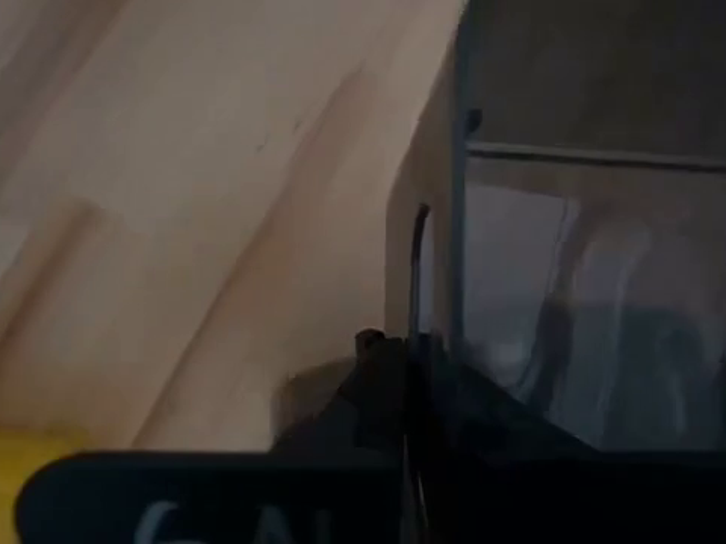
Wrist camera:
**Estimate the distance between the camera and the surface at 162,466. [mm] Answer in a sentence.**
The camera is 34 millimetres from the surface at 162,466.

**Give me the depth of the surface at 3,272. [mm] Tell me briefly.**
About 240 millimetres.

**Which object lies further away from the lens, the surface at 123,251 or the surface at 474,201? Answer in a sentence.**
The surface at 123,251 is the farther one.

